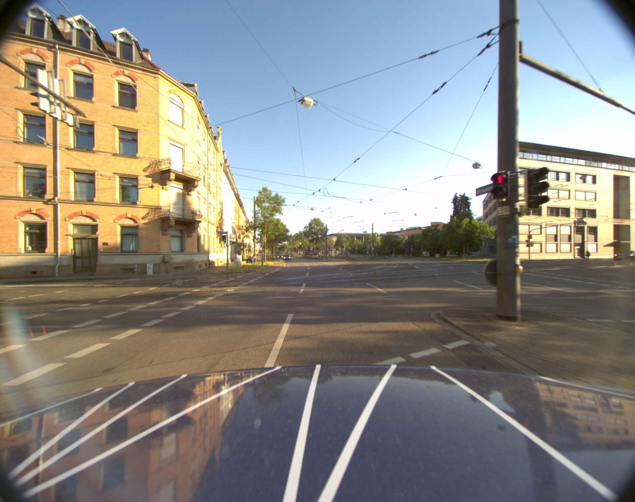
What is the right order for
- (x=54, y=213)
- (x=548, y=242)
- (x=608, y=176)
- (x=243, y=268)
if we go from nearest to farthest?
(x=54, y=213)
(x=243, y=268)
(x=548, y=242)
(x=608, y=176)

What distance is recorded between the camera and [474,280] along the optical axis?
14.3 m

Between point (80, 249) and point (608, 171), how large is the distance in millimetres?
86198

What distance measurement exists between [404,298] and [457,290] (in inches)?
149

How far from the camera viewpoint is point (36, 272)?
14121mm

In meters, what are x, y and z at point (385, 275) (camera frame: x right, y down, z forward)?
(5.47, 1.75, 18.11)

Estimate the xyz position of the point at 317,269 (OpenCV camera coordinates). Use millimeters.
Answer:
(-157, 1557, 21546)

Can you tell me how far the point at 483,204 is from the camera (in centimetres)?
543

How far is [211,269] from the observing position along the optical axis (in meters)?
22.8

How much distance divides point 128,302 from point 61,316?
1.85 meters

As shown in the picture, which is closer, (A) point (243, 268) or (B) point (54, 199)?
(B) point (54, 199)

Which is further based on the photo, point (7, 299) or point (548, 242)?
point (548, 242)

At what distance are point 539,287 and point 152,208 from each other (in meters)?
24.3

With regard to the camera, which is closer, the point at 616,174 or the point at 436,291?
the point at 436,291

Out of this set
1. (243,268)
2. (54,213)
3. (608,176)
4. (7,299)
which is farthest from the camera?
(608,176)

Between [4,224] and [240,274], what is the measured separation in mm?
14008

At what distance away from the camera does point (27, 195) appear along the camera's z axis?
14.3 metres

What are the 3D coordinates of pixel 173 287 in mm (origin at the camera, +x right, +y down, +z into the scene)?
(-7377, 1740, 11338)

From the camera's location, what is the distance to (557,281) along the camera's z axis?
43.5 feet

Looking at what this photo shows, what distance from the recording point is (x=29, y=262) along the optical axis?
553 inches

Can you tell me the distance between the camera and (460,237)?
4026cm

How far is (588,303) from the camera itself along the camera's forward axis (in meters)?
7.60

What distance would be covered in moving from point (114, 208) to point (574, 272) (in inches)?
1419
